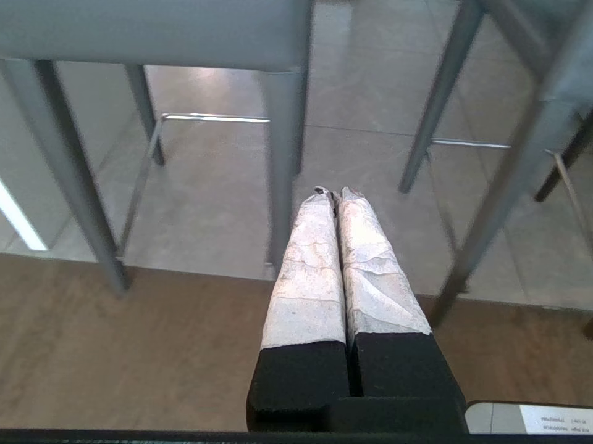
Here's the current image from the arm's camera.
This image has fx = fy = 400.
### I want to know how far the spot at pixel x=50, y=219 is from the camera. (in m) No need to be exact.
Looks like 0.90 m.

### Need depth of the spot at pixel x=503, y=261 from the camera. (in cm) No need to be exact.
The depth is 95 cm.

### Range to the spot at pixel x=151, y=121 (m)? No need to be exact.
1.00 m.

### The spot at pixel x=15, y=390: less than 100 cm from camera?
Yes.

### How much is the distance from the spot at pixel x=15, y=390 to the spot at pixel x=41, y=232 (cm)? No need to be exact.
~33 cm

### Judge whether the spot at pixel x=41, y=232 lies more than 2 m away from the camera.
No.

